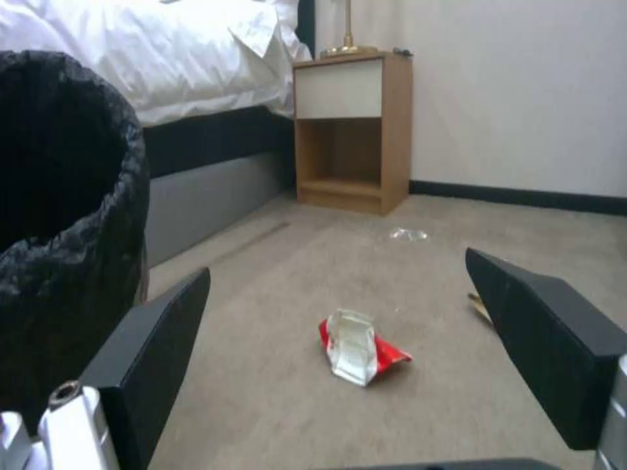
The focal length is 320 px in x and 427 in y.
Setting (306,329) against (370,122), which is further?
(370,122)

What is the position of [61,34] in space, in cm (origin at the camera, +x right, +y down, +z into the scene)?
(-53.1, -31.2, 67.0)

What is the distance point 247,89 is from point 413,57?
71.6 centimetres

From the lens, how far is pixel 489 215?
1.162 meters

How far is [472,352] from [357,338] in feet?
0.704

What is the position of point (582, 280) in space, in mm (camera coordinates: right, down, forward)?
(634, 87, 749)

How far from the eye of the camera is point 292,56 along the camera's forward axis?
1.397m

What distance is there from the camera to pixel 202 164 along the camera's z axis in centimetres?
107.1

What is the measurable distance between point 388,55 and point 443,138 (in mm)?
413

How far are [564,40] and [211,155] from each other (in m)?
1.234

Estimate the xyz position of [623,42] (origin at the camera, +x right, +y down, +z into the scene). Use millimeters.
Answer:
(975, -446, 1004)

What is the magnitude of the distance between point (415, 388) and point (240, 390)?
276mm

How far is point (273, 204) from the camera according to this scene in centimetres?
140.3

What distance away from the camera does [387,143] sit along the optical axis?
1.190 m

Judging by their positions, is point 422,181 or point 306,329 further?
point 422,181

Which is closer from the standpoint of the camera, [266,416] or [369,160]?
[266,416]

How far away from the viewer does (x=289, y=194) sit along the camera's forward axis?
1.540 metres

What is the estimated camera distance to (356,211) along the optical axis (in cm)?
127.0

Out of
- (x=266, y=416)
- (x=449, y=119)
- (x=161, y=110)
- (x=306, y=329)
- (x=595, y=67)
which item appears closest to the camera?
(x=266, y=416)

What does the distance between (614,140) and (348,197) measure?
0.901 m

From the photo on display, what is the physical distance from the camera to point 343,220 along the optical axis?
3.896 ft

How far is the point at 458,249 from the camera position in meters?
0.927

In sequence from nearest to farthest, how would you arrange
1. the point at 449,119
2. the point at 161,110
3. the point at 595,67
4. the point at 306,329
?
the point at 306,329 → the point at 161,110 → the point at 595,67 → the point at 449,119
